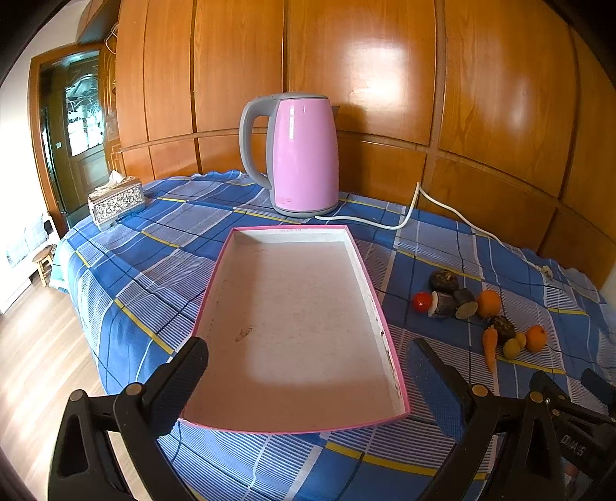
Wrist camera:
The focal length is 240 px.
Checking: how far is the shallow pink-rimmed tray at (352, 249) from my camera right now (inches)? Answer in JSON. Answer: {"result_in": 13.2}
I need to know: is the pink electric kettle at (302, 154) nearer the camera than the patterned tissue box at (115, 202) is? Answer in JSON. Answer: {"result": true}
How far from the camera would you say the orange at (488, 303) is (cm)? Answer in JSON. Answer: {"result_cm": 24.8}
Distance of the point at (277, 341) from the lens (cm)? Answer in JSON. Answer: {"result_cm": 23.5}
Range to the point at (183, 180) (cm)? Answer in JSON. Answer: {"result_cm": 73.7}
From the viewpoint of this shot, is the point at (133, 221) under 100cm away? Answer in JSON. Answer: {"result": true}
